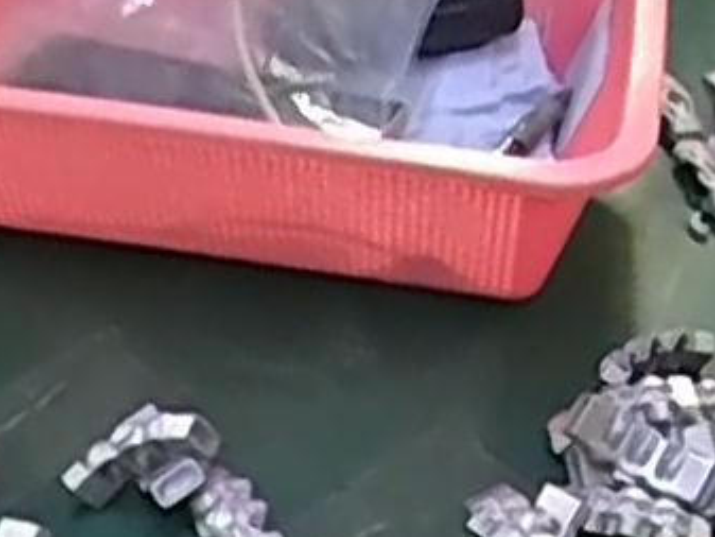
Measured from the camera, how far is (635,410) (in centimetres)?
44.8

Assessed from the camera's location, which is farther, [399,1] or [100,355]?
[399,1]

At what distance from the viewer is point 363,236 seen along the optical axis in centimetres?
49.7

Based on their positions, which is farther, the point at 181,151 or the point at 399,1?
the point at 399,1

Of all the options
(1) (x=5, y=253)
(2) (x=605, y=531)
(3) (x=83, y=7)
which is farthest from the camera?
(3) (x=83, y=7)

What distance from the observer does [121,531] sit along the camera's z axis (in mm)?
429

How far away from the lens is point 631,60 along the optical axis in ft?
1.612

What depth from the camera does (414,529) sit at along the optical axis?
43.5 centimetres

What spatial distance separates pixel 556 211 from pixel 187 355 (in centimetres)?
13.4

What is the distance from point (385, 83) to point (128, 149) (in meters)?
0.120

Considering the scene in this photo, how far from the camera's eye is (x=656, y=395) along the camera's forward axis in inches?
17.79

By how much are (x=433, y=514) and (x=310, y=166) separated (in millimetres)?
118

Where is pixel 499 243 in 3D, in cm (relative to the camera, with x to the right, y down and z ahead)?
(4.8, -0.9, 48.4)

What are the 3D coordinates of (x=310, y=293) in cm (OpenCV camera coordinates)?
(-1.7, 0.9, 52.2)

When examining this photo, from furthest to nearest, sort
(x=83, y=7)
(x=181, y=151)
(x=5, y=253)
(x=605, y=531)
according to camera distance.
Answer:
1. (x=83, y=7)
2. (x=5, y=253)
3. (x=181, y=151)
4. (x=605, y=531)

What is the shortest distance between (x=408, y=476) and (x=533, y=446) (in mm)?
45

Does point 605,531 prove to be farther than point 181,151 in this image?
No

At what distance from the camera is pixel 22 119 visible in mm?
479

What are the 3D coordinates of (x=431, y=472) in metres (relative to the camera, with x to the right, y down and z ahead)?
(0.024, 0.065, 0.454)

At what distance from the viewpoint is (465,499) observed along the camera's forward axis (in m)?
0.439

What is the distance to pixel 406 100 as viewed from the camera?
562mm

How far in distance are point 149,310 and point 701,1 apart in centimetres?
35.4

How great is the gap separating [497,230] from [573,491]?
92mm
